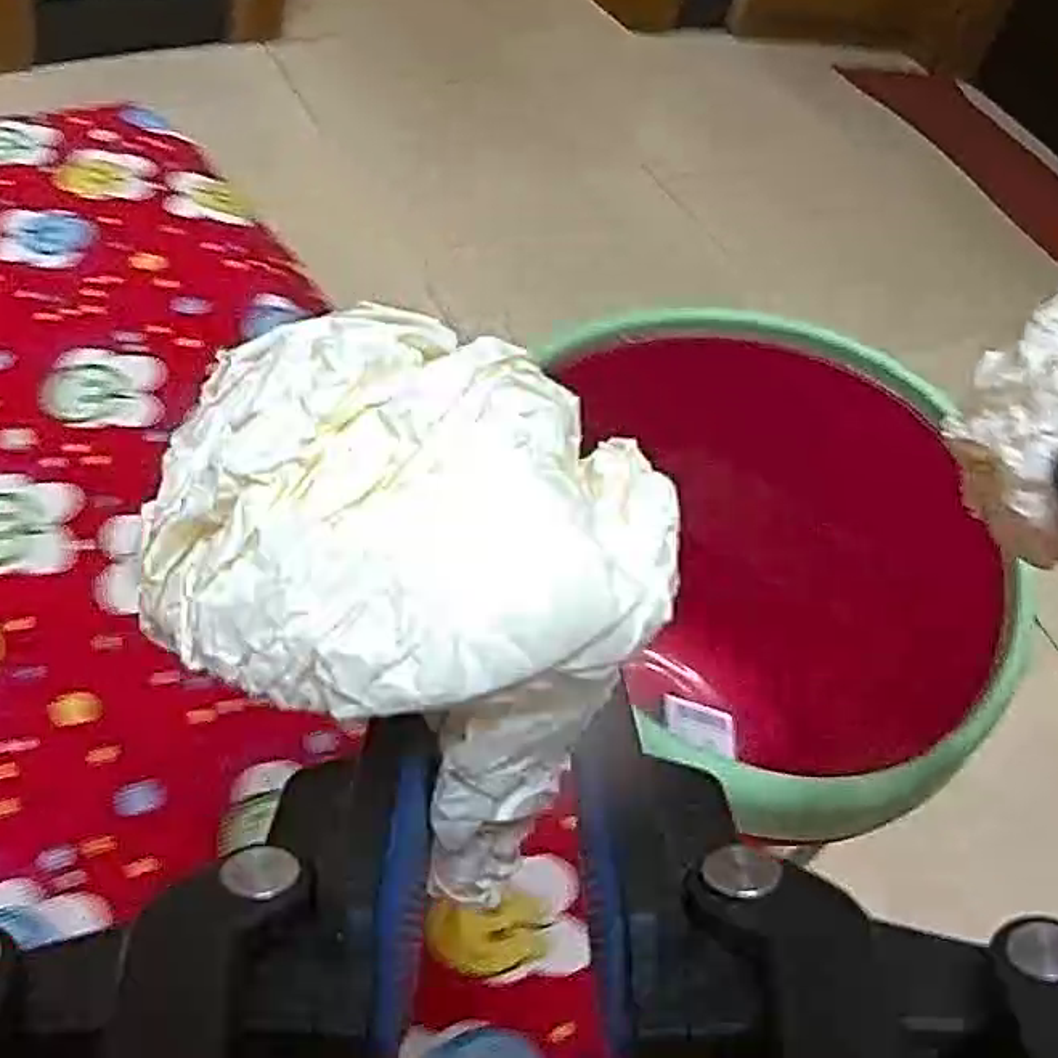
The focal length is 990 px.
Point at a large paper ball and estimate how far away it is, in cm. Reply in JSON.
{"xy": [408, 535], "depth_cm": 9.2}
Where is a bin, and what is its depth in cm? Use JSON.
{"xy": [850, 792], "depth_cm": 29.6}
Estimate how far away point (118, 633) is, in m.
0.245
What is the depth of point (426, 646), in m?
0.090
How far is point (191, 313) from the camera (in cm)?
33.3
